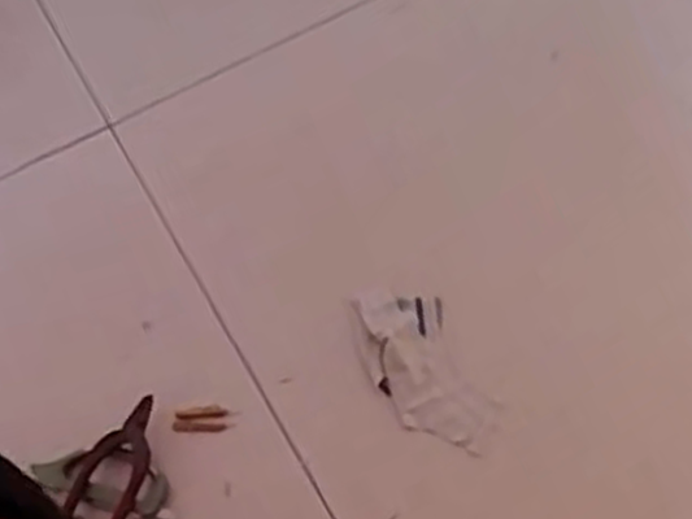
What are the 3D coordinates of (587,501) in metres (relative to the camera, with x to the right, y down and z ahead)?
(0.178, 0.179, 0.708)

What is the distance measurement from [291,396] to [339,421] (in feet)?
0.141

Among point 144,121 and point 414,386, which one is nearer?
point 414,386

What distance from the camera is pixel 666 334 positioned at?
2.509 feet

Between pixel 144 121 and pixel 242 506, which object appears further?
pixel 144 121

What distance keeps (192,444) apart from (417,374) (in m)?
0.183

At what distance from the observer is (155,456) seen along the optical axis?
2.547 feet

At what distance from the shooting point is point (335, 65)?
3.417 ft

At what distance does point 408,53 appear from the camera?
1064 millimetres

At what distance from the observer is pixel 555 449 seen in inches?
28.68

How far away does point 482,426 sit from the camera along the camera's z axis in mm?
747

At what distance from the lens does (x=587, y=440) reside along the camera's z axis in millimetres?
728

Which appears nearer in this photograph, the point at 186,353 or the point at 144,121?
the point at 186,353

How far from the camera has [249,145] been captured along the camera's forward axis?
3.460 feet

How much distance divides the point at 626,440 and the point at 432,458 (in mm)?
147

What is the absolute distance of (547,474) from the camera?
72.2 centimetres

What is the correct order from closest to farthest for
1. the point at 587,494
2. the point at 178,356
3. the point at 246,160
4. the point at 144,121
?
the point at 587,494 < the point at 178,356 < the point at 144,121 < the point at 246,160

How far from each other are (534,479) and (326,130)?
505 mm

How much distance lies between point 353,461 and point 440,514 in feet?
0.257

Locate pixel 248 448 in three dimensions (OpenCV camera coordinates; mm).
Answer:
(-75, 146, 759)

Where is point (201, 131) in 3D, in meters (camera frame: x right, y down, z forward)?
(-0.141, -0.124, 1.017)

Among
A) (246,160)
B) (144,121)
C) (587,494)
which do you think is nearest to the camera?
(587,494)

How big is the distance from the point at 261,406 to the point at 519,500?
21.2cm
